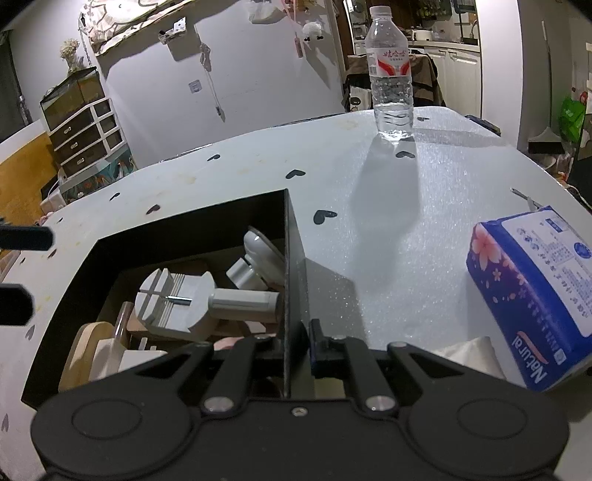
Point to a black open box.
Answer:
(293, 229)

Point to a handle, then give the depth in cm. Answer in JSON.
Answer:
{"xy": [245, 305], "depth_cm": 16.2}

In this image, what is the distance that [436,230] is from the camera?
227 millimetres

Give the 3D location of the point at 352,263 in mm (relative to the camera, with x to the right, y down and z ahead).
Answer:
(41, 5, 219)

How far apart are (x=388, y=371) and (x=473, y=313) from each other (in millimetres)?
121

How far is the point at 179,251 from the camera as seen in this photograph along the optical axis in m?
0.224

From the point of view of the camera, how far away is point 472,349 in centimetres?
13.4

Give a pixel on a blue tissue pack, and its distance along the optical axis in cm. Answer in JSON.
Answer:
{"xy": [536, 292], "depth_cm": 10.7}

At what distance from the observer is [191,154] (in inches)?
21.51

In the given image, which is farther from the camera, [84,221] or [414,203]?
[84,221]

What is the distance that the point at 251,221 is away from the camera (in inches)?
8.18

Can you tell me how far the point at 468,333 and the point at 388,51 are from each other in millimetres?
368

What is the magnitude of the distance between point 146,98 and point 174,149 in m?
0.309

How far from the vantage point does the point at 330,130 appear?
46.3 centimetres

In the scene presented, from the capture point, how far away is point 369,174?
0.319 meters

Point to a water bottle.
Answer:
[390, 74]

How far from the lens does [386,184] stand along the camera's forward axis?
0.297m

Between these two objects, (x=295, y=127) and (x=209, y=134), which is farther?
(x=209, y=134)

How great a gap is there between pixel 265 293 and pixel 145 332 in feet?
0.337

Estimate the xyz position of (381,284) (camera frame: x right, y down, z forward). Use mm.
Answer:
(59, 20, 198)
